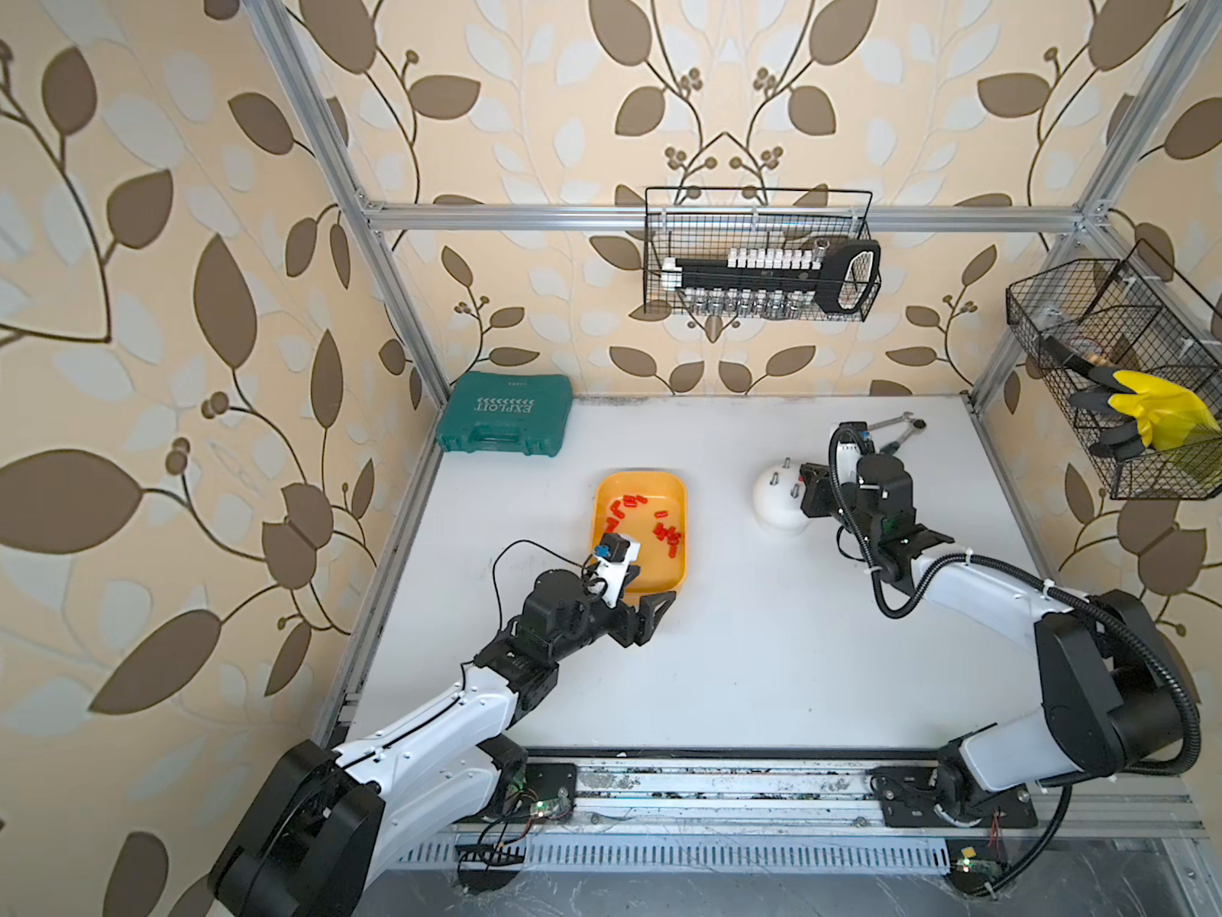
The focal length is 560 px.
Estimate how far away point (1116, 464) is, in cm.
64.1
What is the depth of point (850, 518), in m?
0.756
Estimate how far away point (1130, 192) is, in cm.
87.8
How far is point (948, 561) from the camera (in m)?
0.602
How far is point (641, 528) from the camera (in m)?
1.023
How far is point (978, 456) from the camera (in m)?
1.134
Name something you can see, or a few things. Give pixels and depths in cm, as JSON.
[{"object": "yellow rubber glove", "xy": [1165, 414], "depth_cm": 69.9}, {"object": "green plastic tool case", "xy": [531, 414], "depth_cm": 114.0}, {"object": "black pliers in basket", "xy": [1121, 439], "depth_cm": 65.0}, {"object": "socket set holder rail", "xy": [838, 275], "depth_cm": 85.3}]
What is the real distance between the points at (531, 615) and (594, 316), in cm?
65.5
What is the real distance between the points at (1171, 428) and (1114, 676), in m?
0.391
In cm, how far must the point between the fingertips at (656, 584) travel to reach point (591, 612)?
13.2
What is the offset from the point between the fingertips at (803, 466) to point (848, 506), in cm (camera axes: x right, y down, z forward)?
3.3, 5.2, -13.2
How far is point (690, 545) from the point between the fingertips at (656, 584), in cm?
20.5
